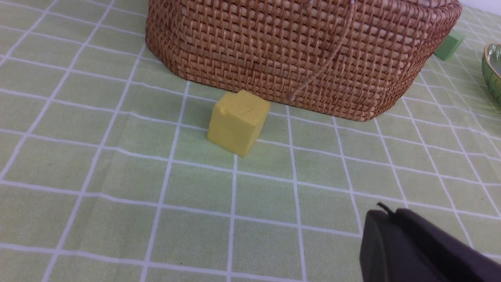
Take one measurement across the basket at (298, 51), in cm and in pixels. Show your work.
Physical size ~ 23.8 cm
Edges: (160, 60), (426, 60)
Size in pixels = 426 - 160 = 266 px
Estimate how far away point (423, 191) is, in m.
0.32
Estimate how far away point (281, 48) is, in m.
0.28
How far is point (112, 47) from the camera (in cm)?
32.3
